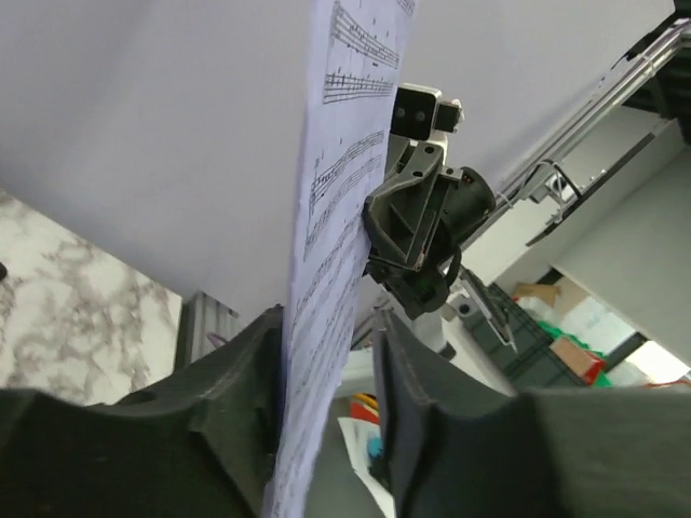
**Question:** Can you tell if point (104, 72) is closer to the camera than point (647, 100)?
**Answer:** yes

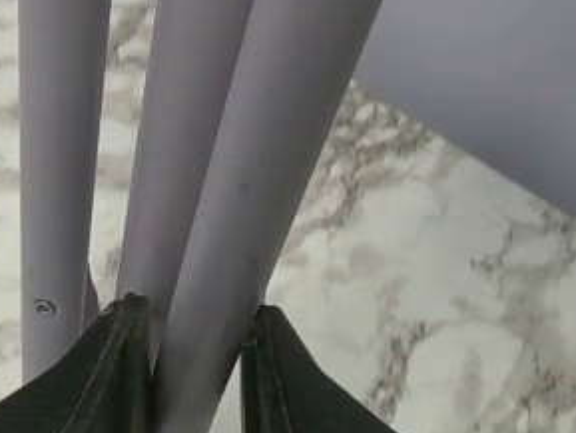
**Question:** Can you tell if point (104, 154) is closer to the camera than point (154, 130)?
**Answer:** no

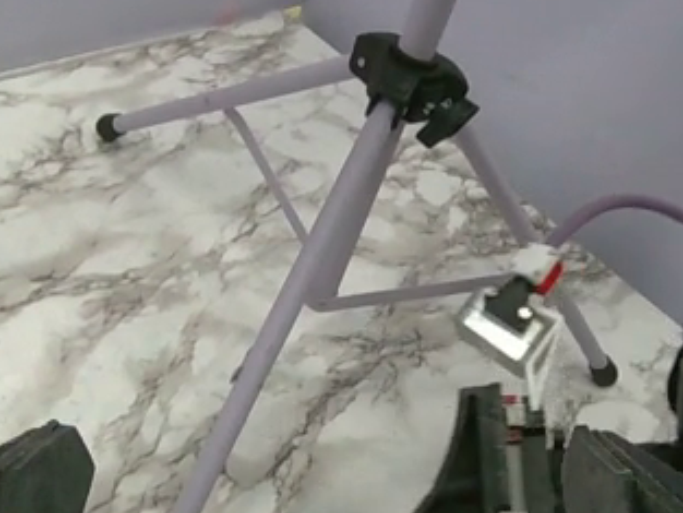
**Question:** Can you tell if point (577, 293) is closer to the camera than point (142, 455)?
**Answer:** no

